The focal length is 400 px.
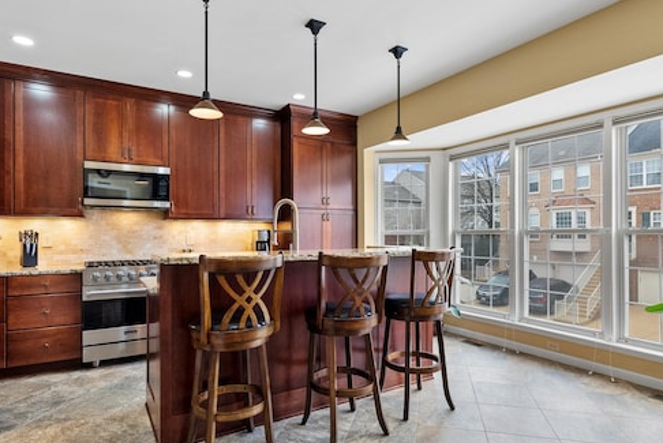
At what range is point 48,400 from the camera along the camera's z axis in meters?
2.87

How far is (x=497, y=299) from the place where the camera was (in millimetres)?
4401

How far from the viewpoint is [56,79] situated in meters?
3.75

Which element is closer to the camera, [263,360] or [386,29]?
[263,360]

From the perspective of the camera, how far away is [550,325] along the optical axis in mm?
3870

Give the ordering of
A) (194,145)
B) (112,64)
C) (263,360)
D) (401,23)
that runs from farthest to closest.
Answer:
(194,145)
(112,64)
(401,23)
(263,360)

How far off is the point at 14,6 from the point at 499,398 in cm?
419

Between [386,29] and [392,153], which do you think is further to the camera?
[392,153]

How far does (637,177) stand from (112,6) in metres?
4.12

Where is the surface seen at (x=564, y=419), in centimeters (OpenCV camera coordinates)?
(147, 125, 253)

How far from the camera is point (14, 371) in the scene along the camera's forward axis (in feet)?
11.1

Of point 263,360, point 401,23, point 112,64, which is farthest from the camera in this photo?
point 112,64

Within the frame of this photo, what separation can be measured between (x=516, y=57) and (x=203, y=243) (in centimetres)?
366

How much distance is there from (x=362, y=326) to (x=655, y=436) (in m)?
1.81

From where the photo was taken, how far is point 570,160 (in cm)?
377

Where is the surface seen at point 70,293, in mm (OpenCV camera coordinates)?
(-2279, 633, 3516)

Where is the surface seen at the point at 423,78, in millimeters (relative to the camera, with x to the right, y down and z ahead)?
(870, -1350, 3845)

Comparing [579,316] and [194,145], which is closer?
[579,316]

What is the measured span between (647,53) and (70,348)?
480cm

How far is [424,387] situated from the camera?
307cm

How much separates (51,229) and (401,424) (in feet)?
12.1

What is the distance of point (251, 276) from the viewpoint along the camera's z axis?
2.43 m

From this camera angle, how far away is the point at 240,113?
4.70 meters
